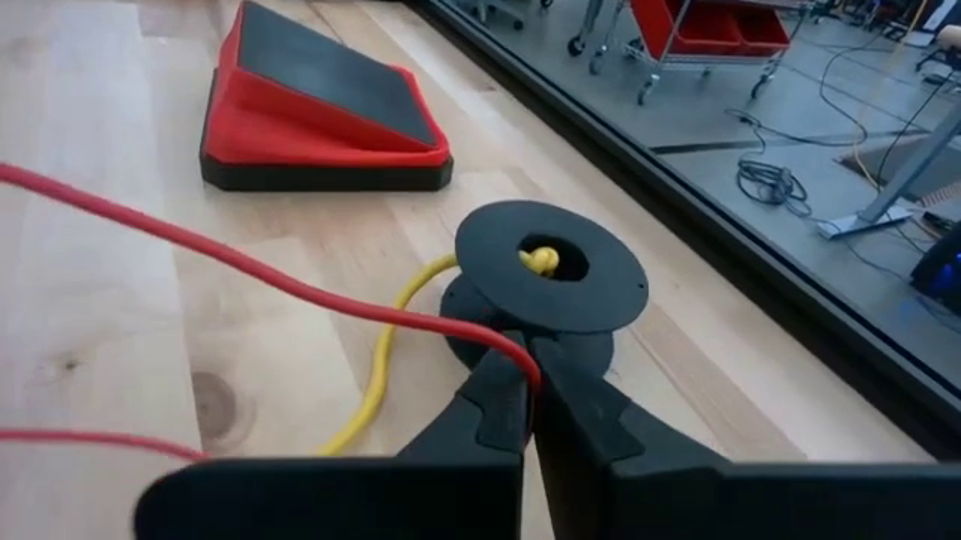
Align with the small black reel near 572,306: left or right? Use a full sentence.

With respect to the fingers, the small black reel near 572,306 is located on the right.

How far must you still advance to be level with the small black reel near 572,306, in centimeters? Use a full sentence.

Along the gripper's pointing direction, the small black reel near 572,306 lies ahead of the fingertips by 4.0 centimeters.

